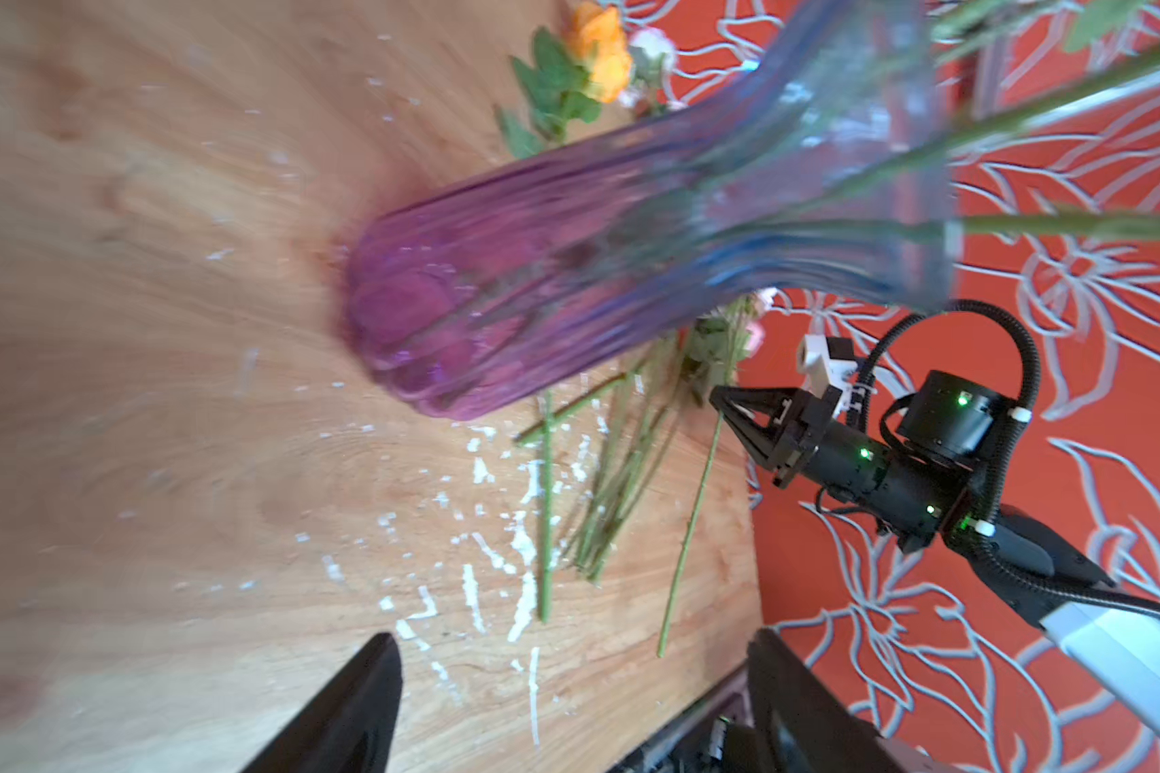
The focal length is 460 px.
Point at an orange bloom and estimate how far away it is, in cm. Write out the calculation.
Location: (598, 43)
Edges: (574, 58), (627, 42)
Size in the image = √((627 − 574)² + (58 − 42)²) = 55 px
True size ≈ 5.3 cm
Depth = focal length × true size ÷ size in the image = 460 × 5.3 ÷ 55 = 44.3 cm
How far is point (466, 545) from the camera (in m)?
0.256
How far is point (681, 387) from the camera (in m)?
0.559
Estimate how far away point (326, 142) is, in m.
0.221
